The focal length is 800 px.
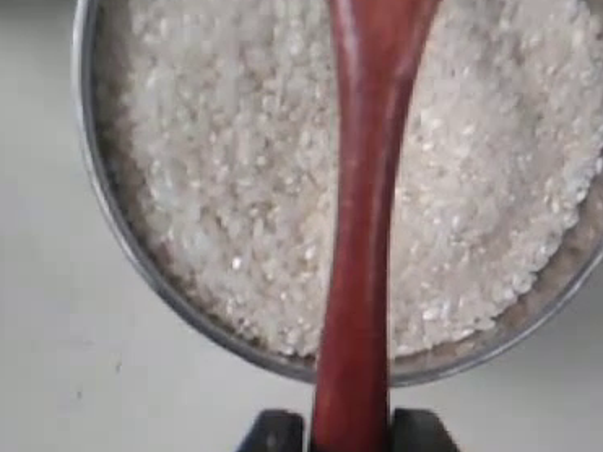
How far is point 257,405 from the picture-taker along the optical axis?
0.257 meters

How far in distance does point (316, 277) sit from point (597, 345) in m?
0.133

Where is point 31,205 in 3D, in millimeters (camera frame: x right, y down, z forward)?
(-77, -6, 235)

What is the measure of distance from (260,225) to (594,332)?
146mm

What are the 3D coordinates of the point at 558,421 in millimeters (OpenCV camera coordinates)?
(91, 70, 279)

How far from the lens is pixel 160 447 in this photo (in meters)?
0.253

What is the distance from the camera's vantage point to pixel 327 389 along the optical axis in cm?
10.3

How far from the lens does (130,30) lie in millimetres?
176

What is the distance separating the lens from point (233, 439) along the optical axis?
25.7 centimetres

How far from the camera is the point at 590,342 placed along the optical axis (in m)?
0.277

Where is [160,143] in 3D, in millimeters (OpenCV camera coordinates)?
(-31, -18, 182)

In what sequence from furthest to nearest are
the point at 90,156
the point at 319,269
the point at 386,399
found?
the point at 319,269 > the point at 90,156 > the point at 386,399

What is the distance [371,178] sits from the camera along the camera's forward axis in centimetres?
10.4

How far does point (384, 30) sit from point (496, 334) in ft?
0.383

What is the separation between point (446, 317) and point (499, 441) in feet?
0.318

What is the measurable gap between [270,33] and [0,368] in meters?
0.130

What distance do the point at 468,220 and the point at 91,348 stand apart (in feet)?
0.396

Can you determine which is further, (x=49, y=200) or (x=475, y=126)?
(x=49, y=200)

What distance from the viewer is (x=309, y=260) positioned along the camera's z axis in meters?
0.196

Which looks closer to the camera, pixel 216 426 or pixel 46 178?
pixel 46 178

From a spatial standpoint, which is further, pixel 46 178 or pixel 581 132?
pixel 46 178

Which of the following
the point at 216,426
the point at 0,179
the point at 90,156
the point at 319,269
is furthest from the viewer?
the point at 216,426

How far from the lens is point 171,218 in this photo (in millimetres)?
185
